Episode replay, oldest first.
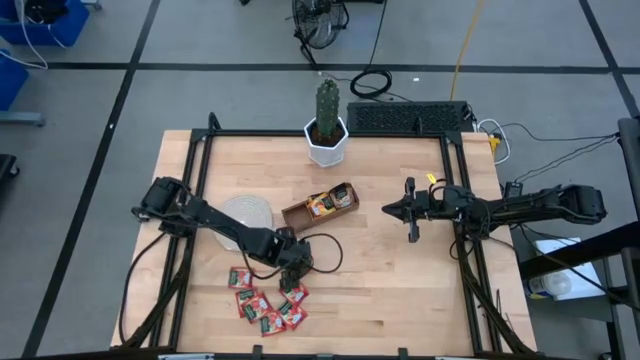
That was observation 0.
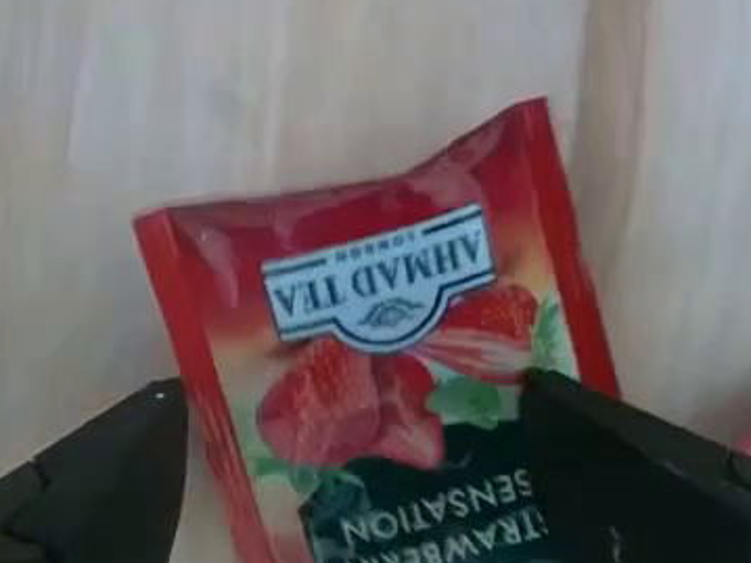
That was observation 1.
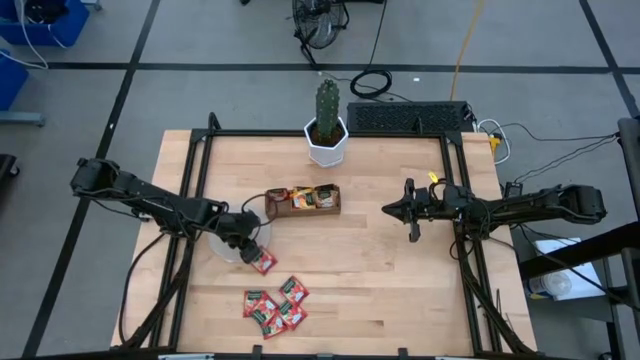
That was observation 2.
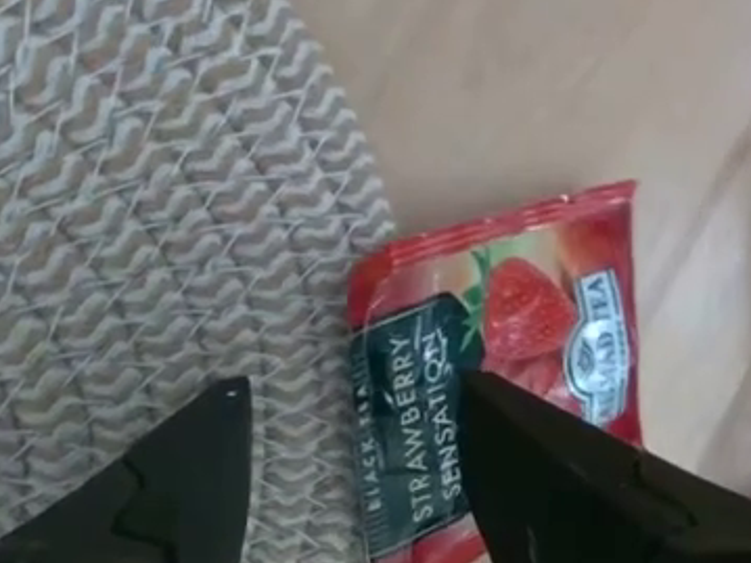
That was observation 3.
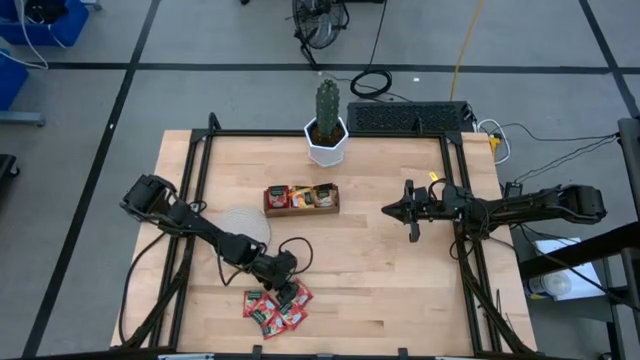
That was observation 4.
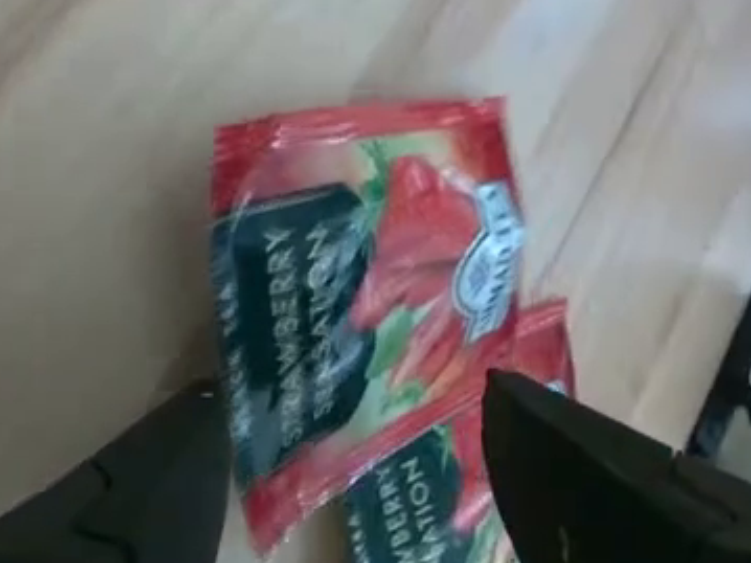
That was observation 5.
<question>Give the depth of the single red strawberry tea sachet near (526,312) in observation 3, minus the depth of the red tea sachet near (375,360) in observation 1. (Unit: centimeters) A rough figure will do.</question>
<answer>3 cm</answer>
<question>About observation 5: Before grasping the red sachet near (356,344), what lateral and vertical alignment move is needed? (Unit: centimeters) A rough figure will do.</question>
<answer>0 cm right; 1 cm up</answer>
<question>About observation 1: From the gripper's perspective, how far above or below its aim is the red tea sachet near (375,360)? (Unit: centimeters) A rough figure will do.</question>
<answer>1 cm up</answer>
